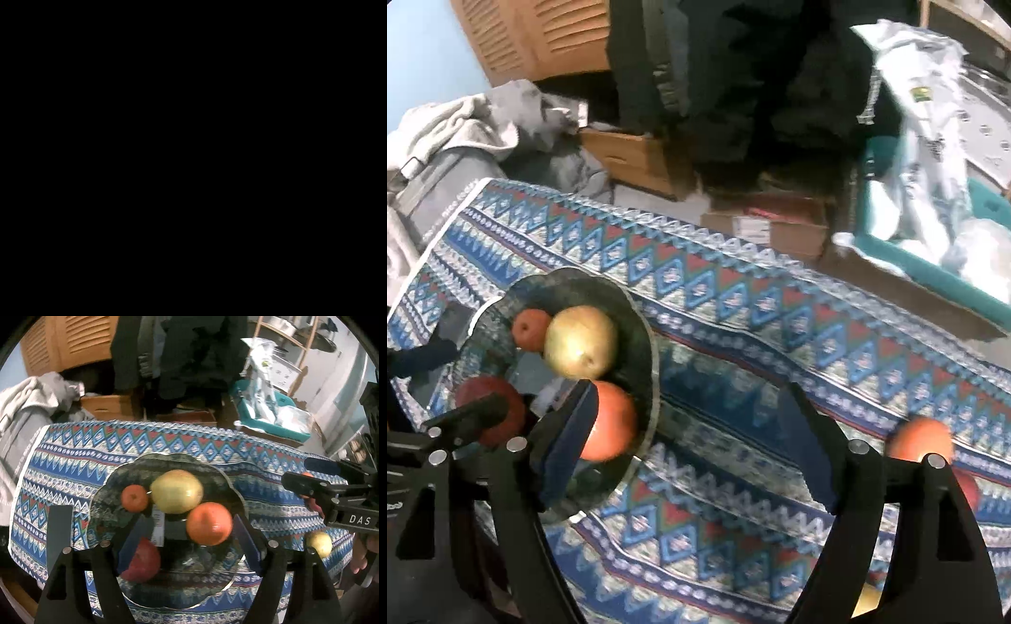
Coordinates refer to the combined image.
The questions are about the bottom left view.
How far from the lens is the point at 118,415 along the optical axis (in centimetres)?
66.9

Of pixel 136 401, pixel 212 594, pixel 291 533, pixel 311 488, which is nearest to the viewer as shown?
pixel 311 488

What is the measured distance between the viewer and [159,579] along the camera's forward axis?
0.187 meters

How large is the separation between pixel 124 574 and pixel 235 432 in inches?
13.77

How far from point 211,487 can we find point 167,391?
1.188 ft

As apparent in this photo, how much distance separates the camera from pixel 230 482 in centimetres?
22.2

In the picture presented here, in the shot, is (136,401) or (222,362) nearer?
(222,362)

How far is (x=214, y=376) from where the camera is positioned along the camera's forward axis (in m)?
0.441

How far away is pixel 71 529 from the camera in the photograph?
0.628ft

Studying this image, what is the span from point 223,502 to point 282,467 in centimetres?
21.4

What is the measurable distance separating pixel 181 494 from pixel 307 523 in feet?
1.106

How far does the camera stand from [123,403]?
60.1 cm

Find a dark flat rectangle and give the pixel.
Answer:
(59,531)

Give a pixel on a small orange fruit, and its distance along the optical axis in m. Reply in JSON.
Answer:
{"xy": [134, 498], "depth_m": 0.209}

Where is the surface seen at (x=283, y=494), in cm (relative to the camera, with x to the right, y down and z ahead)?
(22.4, 4.3, 28.7)

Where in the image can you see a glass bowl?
(113,481)

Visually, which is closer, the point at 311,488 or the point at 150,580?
the point at 311,488

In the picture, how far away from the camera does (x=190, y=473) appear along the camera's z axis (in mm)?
241

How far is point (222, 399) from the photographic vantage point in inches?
23.19

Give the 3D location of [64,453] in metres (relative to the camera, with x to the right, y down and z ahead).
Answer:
(-0.289, -0.051, 0.245)

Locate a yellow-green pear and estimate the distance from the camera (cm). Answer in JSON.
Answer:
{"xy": [176, 491], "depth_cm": 20.2}

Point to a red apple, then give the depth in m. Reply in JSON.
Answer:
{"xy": [142, 561], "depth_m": 0.153}
